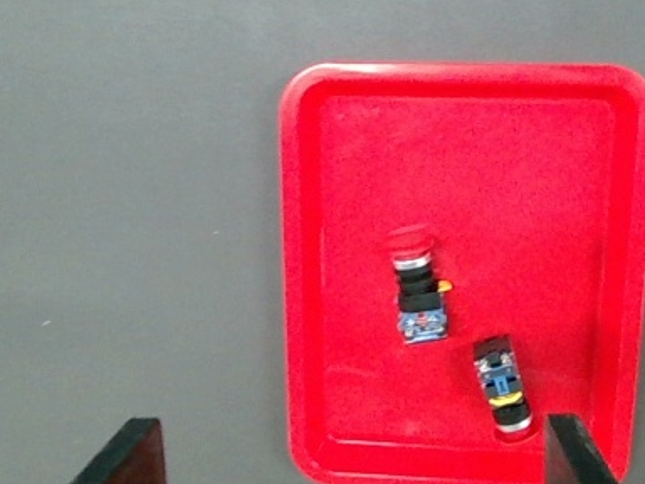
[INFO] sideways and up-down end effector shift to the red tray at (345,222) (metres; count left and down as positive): (+0.031, -0.024)
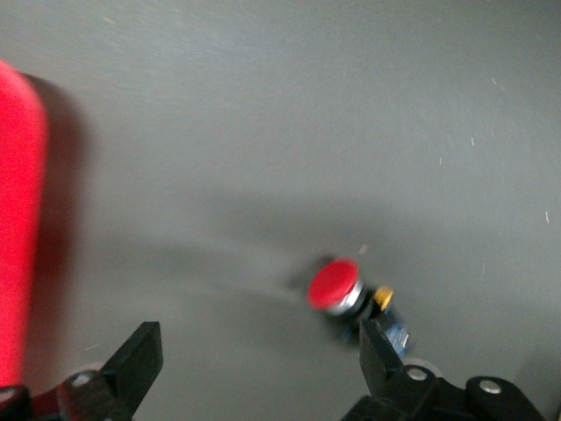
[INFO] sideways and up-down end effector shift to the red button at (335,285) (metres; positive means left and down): (-0.044, -0.012)
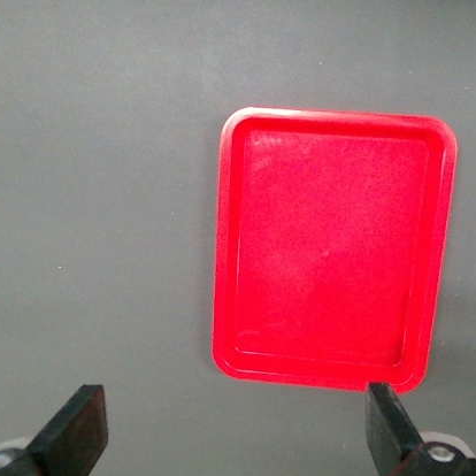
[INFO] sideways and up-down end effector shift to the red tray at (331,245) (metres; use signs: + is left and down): (-0.090, -0.027)
